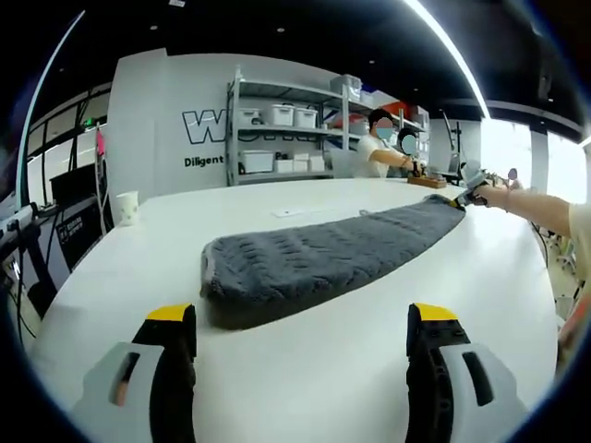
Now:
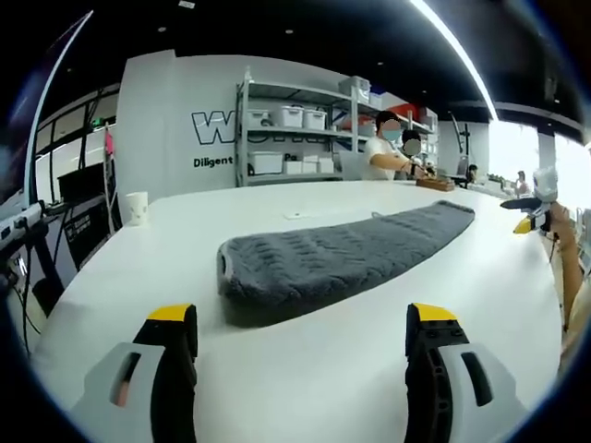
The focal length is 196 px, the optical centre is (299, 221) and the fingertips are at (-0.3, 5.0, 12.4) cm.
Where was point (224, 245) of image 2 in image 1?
[209, 245]
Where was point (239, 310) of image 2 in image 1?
[224, 312]
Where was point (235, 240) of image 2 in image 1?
[220, 240]
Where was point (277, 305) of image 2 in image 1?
[260, 307]
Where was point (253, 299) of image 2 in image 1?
[234, 301]
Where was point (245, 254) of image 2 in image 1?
[229, 255]
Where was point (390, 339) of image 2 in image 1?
[385, 338]
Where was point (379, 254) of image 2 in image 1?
[367, 252]
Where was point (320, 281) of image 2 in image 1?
[303, 282]
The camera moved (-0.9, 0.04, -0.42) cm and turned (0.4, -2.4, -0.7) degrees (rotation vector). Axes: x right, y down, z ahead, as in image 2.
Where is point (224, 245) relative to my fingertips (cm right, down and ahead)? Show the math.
In image 1: (209, 245)
Lens distortion: small
With the camera's turn undone = (209, 245) rotated by (-0.4, 2.4, 0.7) degrees = (218, 245)
Disparity in x = 218 - 224 = -6 px, too small to triangulate
Depth by eye ≈ 26.7 cm
Right of the camera ≈ -10.8 cm
Down from the camera ≈ 3.5 cm
Offset = (right, down, depth) - fingertips = (-10.8, 3.5, 26.7) - (-0.3, 5.0, 12.4) = (-10.5, -1.5, 14.3) cm
Between the fingers? no
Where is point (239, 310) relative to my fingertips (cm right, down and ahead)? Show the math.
In image 1: (224, 312)
Lens distortion: too large to triangulate
Depth by eye ≈ 16.9 cm
Right of the camera ≈ -5.8 cm
Down from the camera ≈ 8.7 cm
Offset = (right, down, depth) - fingertips = (-5.8, 8.7, 16.9) - (-0.3, 5.0, 12.4) = (-5.5, 3.7, 4.5) cm
Between the fingers? no
